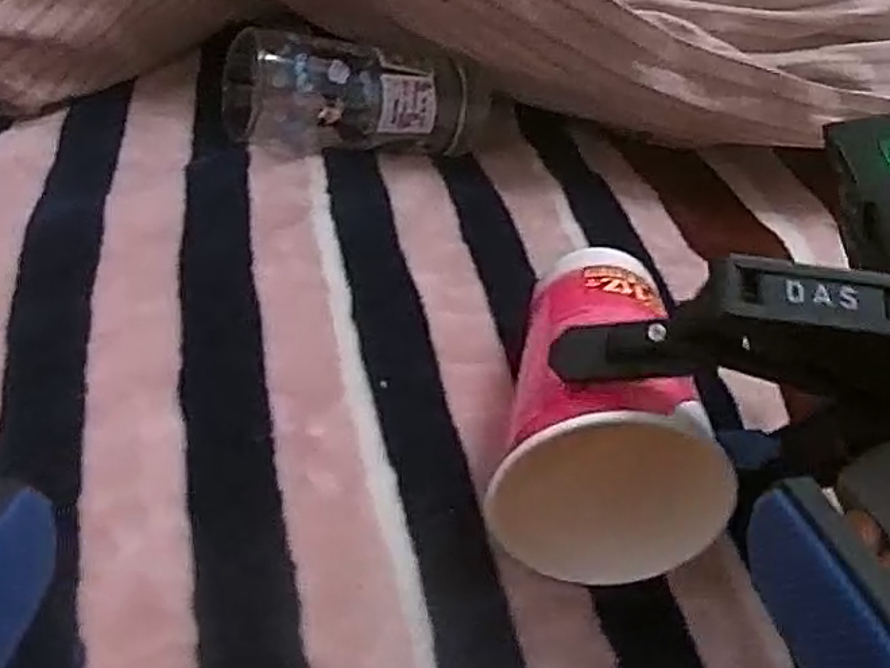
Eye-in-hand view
If the plastic bottle were picked up and set down at the pink cup, it would have traveled across the image to the right.
depth from camera, the pink cup vs the plastic bottle: closer
The vertical direction in the picture that takes the plastic bottle to the pink cup is down.
